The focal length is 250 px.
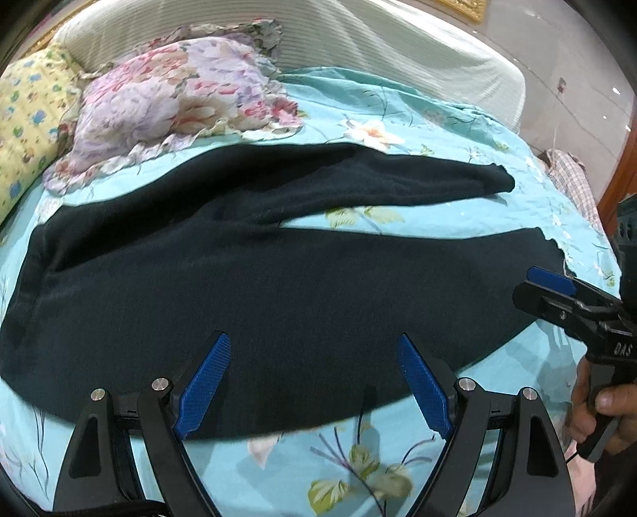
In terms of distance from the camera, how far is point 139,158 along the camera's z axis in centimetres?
26.9

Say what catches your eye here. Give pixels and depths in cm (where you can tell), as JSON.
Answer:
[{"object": "checked cloth", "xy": [573, 183]}, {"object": "turquoise floral bedspread", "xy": [358, 469], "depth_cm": 11.0}, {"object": "floral pillow", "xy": [179, 100], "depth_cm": 26.6}]

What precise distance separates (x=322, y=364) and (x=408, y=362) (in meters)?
0.063

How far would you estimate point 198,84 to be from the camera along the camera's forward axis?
0.893ft

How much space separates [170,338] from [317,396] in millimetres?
103

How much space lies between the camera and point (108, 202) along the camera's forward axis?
16.7 centimetres

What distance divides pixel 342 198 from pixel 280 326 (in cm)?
14.7

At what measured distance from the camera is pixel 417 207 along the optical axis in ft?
0.852

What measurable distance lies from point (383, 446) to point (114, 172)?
1.448ft

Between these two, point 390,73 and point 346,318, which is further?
point 390,73

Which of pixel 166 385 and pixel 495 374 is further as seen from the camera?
pixel 495 374

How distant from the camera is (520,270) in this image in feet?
0.677

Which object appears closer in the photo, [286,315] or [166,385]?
[166,385]

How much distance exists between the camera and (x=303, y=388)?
13.6 centimetres

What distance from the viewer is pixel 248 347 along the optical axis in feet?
0.480

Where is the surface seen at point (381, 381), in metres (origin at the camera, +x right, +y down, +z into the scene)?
(0.045, 0.074, 0.143)

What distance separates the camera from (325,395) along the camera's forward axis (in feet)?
0.444

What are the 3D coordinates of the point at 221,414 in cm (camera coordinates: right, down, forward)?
(-5.4, 8.7, 12.0)
